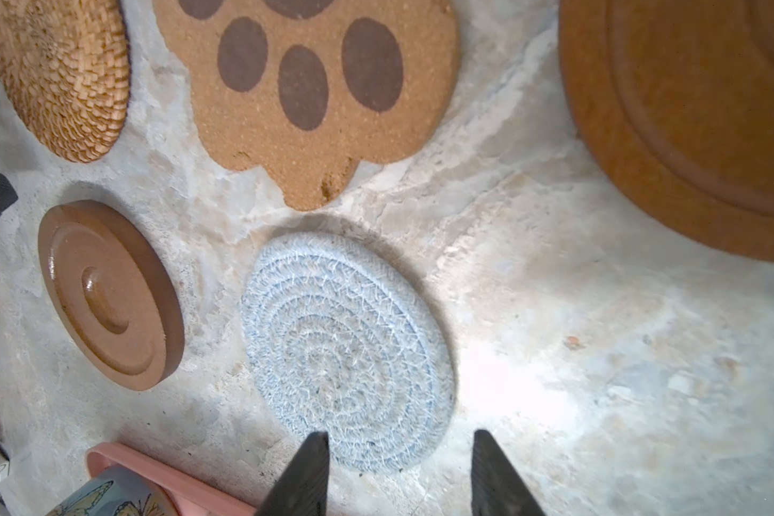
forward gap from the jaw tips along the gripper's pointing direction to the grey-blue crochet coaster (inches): 2.1
